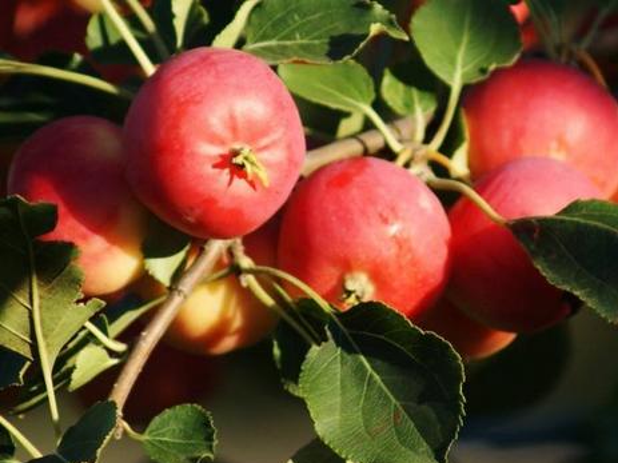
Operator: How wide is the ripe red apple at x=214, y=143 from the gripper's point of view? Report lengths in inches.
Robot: 1.7 in.
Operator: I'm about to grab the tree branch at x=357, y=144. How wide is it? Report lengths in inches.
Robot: 0.2 in.
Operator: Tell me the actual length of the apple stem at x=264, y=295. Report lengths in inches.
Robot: 1.2 in.
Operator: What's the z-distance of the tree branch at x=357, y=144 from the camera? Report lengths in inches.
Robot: 20.3 in.
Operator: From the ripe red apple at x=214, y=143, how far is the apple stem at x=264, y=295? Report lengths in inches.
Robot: 2.0 in.
